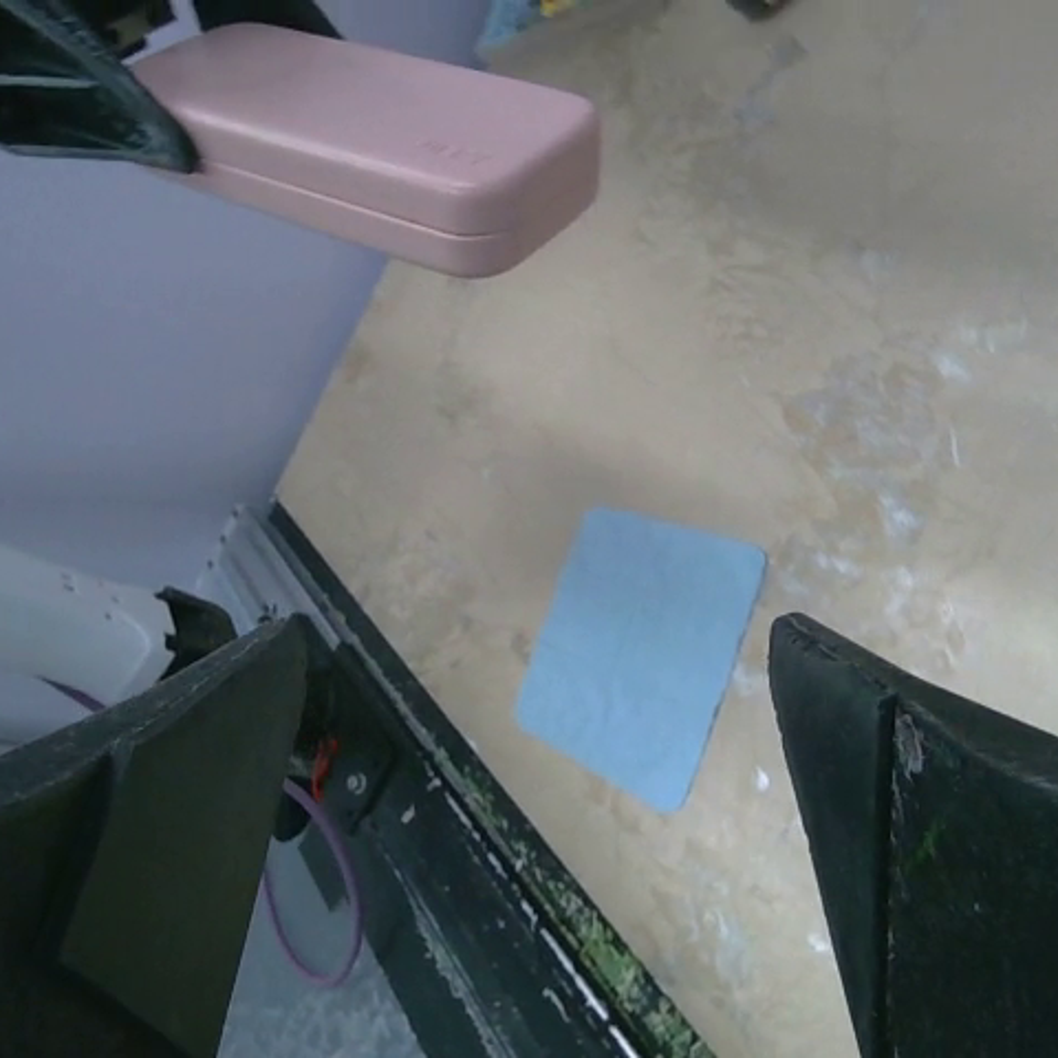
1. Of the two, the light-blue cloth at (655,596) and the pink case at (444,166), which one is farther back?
light-blue cloth
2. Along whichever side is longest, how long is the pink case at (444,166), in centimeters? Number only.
13.5
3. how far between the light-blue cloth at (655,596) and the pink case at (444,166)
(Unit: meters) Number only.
0.278
